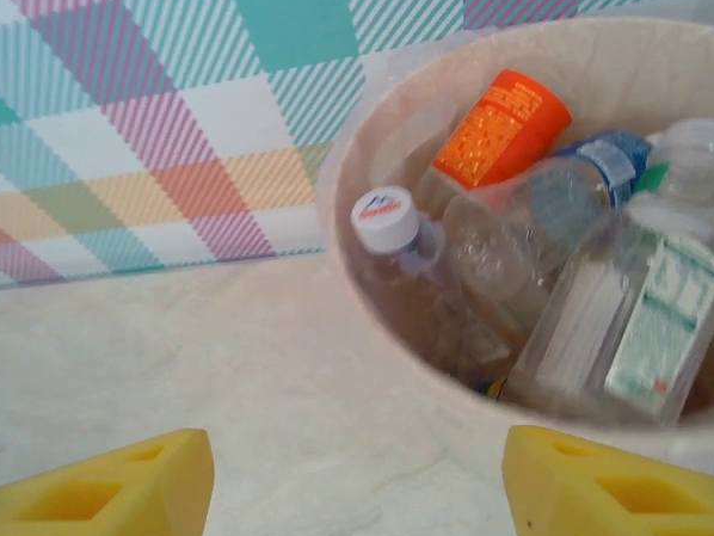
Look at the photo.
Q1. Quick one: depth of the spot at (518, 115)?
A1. 290 mm.

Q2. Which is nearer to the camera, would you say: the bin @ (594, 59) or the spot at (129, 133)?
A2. The bin @ (594, 59).

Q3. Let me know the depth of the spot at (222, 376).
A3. 551 mm.

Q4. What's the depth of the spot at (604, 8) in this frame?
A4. 368 mm.

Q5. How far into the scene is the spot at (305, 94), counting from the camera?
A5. 438 mm.

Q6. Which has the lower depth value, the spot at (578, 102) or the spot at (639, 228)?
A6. The spot at (639, 228).

